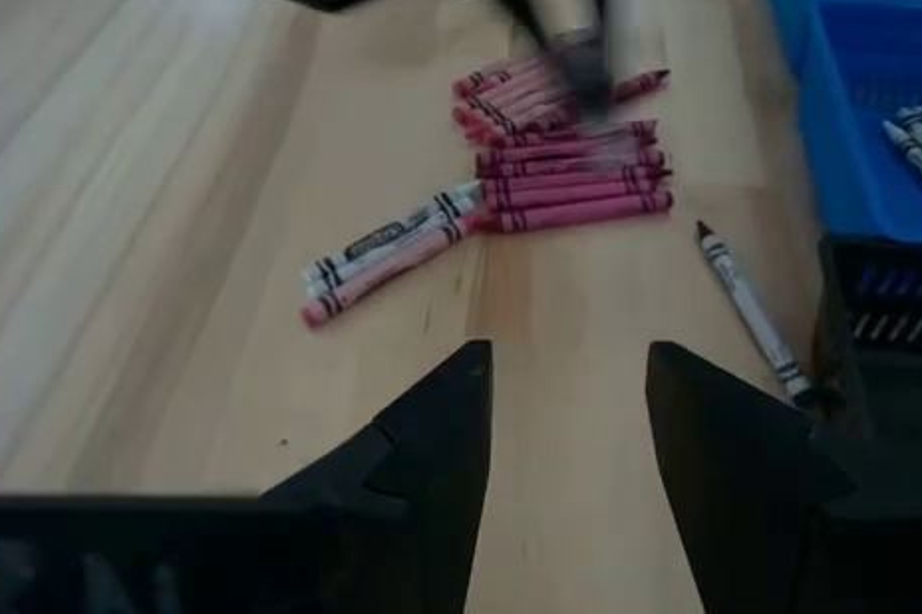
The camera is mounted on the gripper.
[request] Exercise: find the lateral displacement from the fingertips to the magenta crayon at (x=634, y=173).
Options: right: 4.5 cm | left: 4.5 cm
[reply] right: 4.5 cm
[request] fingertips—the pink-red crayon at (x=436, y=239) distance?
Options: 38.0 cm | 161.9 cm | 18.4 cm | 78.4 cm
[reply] 18.4 cm
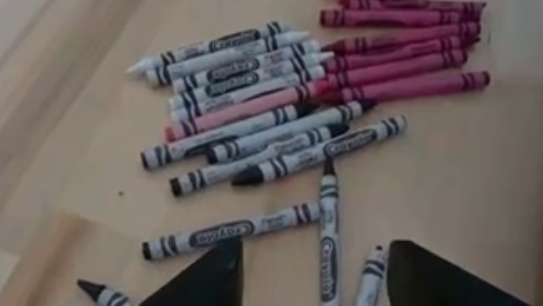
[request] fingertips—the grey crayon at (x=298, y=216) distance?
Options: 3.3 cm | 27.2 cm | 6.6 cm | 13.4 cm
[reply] 13.4 cm
